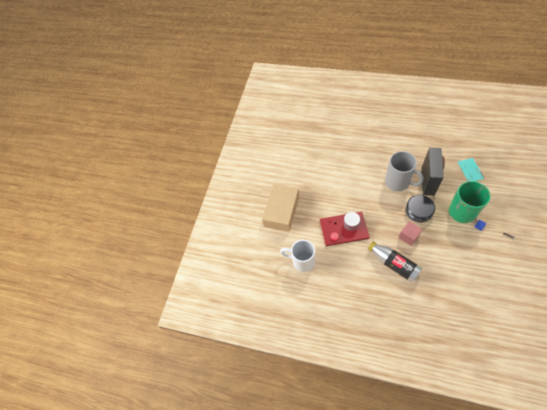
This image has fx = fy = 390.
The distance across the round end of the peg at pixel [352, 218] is 1.8 inches.
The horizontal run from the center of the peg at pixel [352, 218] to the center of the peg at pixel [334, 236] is 2.7 inches.
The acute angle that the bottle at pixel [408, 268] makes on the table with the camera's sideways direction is 40°.
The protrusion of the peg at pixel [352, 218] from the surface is 1.4 inches.
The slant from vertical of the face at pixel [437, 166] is 90°.
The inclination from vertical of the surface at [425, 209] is 90°.
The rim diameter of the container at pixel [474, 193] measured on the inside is 3.3 inches.
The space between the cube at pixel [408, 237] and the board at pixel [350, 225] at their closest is 3.4 inches.
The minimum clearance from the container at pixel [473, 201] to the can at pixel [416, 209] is 1.8 inches.
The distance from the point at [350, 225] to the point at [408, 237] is 6.8 inches.
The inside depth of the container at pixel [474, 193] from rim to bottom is 4.2 inches.
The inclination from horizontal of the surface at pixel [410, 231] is 1°.
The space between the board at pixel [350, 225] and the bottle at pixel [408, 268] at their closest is 0.9 inches.
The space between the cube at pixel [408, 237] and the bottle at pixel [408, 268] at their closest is 2.1 inches.
